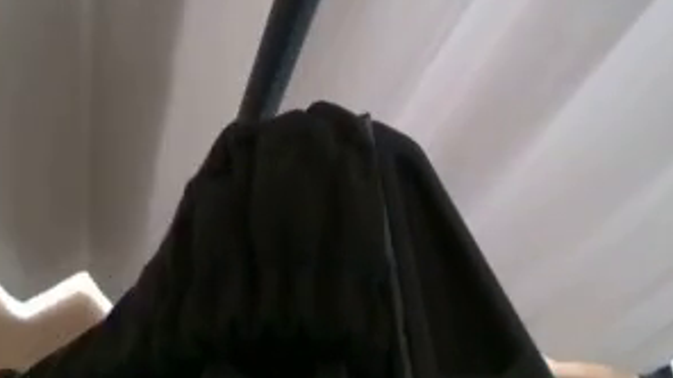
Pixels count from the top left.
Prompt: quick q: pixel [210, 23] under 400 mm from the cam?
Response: Nope.

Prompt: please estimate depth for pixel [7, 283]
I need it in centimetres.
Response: 118.7 cm.

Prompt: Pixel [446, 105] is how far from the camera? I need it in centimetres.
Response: 85.1 cm.

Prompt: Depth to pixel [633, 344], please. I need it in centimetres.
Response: 139.9 cm.

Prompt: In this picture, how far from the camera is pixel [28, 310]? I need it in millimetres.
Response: 1220 mm.

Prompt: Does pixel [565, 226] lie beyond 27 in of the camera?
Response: Yep.

